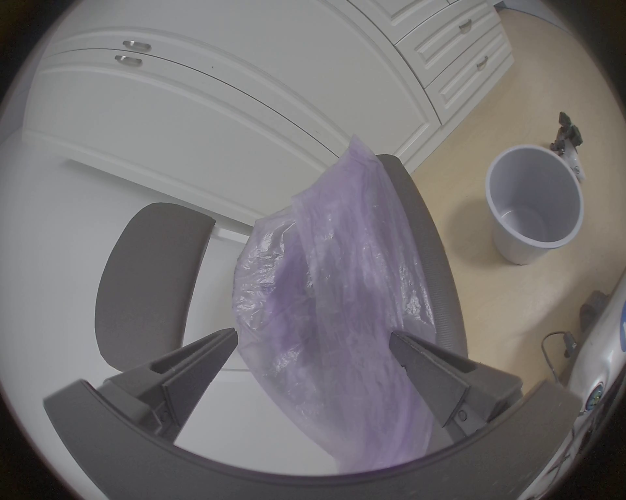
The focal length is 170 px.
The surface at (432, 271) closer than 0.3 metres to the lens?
yep

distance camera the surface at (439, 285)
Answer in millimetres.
roughly 123 millimetres

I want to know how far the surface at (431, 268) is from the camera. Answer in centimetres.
roughly 13.1 centimetres

